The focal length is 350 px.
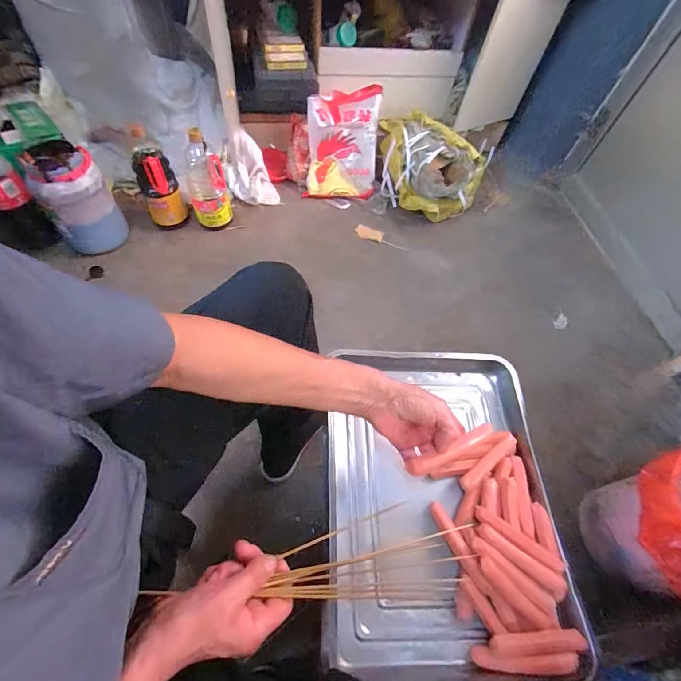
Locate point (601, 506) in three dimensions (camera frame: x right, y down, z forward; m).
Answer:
(0.521, 0.334, 0.729)

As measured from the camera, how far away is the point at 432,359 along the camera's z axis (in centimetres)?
61.0

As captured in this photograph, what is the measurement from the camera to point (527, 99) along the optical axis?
1.30 metres

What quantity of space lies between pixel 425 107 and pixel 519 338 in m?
0.87

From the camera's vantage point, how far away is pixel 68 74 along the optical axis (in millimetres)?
1073

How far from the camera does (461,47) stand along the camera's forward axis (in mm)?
1109

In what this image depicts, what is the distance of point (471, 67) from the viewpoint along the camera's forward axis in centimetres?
115.0

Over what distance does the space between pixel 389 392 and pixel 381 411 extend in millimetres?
24

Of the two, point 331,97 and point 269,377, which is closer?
point 269,377

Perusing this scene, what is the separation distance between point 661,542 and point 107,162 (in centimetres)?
166.5

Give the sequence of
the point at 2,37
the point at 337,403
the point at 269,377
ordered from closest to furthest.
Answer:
the point at 269,377 → the point at 337,403 → the point at 2,37

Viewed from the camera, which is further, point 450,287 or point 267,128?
point 267,128

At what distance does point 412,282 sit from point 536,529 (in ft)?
2.40

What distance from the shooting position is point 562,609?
1.457 feet

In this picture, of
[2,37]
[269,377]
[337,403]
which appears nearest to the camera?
[269,377]

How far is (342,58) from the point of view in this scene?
1.10 m

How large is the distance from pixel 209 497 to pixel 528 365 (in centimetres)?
92.0

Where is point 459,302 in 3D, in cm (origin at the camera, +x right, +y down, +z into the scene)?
(35.3, -11.3, 106.4)

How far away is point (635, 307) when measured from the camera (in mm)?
990

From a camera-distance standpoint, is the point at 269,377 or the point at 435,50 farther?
the point at 435,50

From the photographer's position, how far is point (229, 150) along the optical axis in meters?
1.20

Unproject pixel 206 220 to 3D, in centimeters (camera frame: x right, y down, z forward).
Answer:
(-41.8, -37.3, 106.9)

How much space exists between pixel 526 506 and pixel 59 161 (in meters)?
1.20
